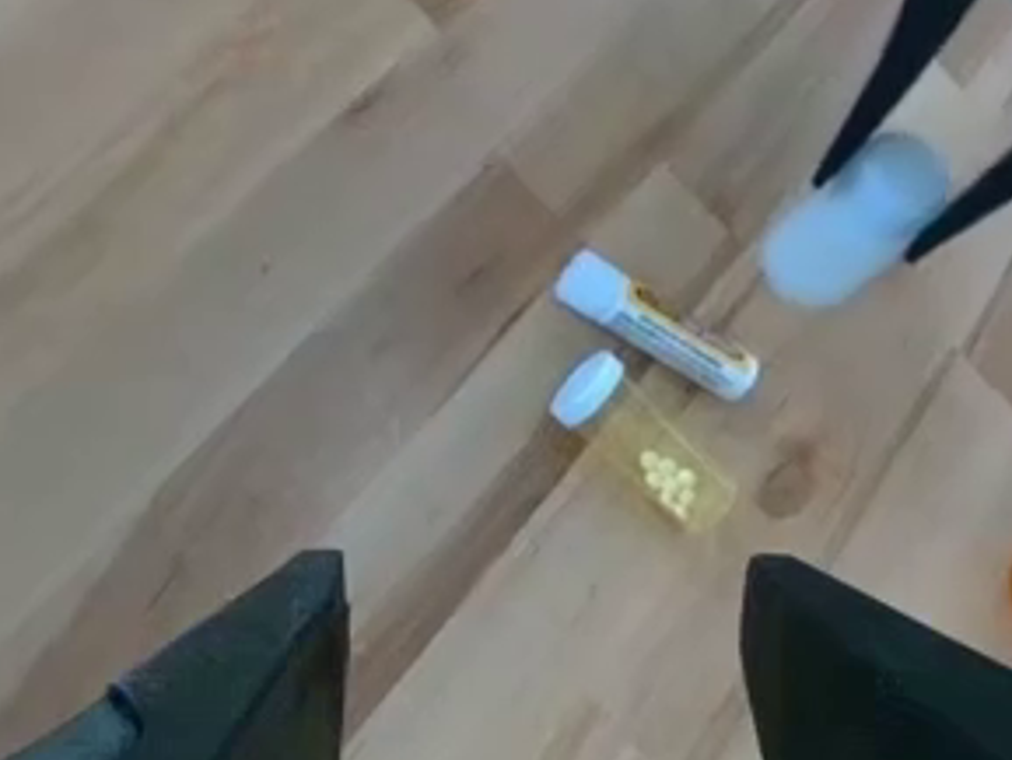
- Looking at this photo directly, which side of the picture is the white bottle at (856,222) on, left or right?
= right
- Would panning the wrist camera slightly left bring the white bottle at (856,222) nearer the image centre?
= no
